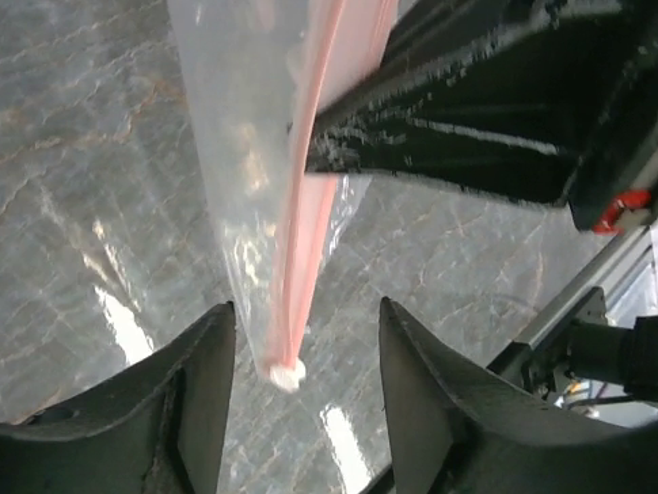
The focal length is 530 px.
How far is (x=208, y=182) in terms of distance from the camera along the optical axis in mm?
300

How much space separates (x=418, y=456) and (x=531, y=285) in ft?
1.67

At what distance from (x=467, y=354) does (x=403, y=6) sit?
30.1cm

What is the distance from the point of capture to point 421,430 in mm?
91

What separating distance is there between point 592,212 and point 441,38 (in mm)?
60

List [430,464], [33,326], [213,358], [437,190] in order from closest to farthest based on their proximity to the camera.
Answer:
[430,464] < [213,358] < [33,326] < [437,190]

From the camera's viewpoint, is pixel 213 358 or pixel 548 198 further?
pixel 548 198

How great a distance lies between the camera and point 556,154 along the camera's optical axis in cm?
13.6

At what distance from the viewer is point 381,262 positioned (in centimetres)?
40.5

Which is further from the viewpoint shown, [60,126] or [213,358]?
[60,126]

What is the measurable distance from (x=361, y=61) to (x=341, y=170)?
0.114ft

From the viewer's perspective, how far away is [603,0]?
0.10m

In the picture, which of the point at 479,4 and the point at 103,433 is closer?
the point at 103,433

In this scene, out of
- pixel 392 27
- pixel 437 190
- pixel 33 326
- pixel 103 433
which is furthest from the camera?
pixel 437 190

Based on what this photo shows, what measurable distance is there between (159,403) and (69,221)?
0.664ft

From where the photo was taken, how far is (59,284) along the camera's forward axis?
0.25 metres

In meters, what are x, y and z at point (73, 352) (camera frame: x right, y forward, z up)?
(-0.125, 0.255, -0.052)

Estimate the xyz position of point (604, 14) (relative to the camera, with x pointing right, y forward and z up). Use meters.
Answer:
(0.053, 0.103, 0.045)

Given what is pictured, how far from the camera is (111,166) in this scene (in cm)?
26.5

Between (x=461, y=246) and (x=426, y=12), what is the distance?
14.28 inches

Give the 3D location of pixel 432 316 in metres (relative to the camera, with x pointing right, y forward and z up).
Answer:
(0.086, 0.448, -0.059)

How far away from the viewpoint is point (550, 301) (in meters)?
0.59

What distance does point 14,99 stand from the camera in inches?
9.24
